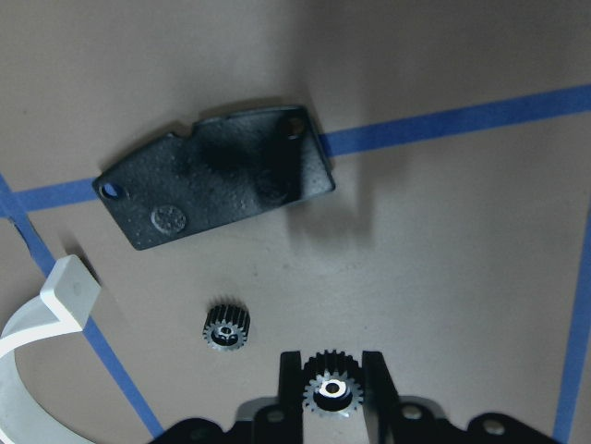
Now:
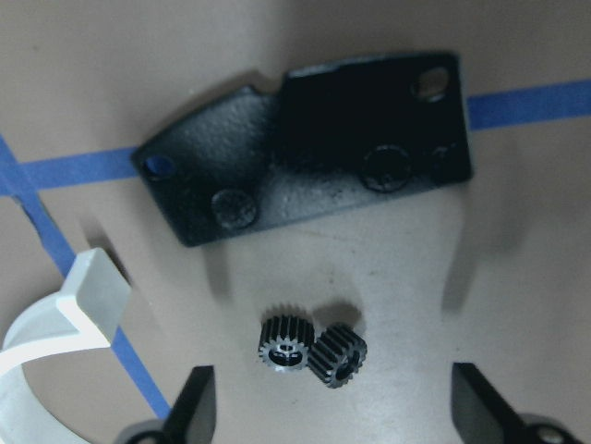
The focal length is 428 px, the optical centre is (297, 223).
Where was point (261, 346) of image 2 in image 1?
[205, 329]
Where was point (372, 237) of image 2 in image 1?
[279, 238]
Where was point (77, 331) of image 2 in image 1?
[57, 319]
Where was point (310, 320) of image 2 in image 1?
[245, 308]
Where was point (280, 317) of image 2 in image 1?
[220, 306]
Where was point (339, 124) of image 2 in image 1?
[235, 156]
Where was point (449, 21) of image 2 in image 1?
[303, 85]
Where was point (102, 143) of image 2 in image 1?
[73, 175]
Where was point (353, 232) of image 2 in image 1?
[264, 235]
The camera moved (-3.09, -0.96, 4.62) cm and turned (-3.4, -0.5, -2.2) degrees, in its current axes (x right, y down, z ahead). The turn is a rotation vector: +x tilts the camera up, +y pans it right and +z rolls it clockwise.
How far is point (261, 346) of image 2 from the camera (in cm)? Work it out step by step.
In image 1: (205, 329)
Lens distortion: small
Without the rotation = (205, 329) rotated by (3.4, 0.5, 2.2) degrees = (207, 299)
Parallax in x = 207 - 261 = -54 px
Pixels from centre = 207 - 297 = -90 px
Depth = (focal length * move right - pixels from centre * move ahead) / parallax = (428 * (-3.09) - (-90) * 4.62) / (-54) = (-1322.52 - (-415.8)) / (-54) = -906.72 / (-54) = 16.8 cm
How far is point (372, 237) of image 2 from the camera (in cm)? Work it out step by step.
In image 1: (279, 238)
Lens distortion: small
Without the rotation = (279, 238) rotated by (3.4, 0.5, 2.2) degrees = (283, 212)
Parallax in x = 283 - 372 = -89 px
Pixels from centre = 283 - 297 = -14 px
Depth = (focal length * move right - pixels from centre * move ahead) / parallax = (428 * (-3.09) - (-14) * 4.62) / (-89) = (-1322.52 - (-64.68)) / (-89) = -1257.84 / (-89) = 14.1 cm
